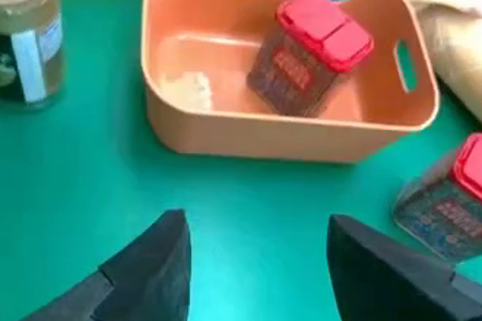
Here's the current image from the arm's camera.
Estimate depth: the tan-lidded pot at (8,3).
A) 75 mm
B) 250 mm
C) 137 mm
B
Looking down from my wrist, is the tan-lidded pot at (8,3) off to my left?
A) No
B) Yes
B
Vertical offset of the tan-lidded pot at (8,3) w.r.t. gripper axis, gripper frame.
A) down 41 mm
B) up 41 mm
B
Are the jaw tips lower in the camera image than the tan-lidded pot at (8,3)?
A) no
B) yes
B
